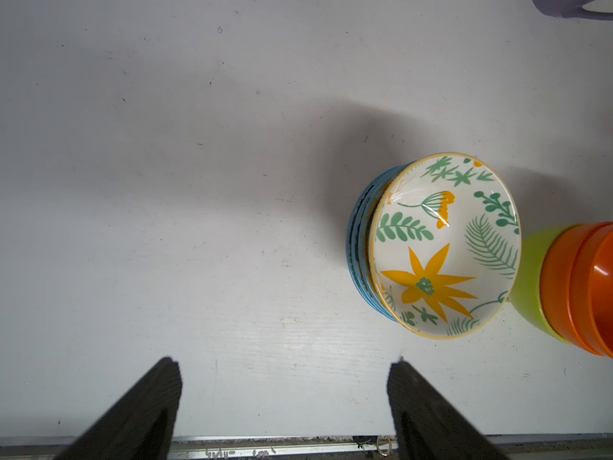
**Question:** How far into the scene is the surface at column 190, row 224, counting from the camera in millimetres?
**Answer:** 223 millimetres

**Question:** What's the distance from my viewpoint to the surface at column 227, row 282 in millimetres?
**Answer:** 233 millimetres

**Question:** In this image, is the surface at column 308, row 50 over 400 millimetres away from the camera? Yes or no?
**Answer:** No

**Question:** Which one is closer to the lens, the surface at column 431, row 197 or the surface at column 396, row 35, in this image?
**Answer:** The surface at column 431, row 197

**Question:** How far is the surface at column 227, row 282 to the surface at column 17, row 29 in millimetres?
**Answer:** 252 millimetres

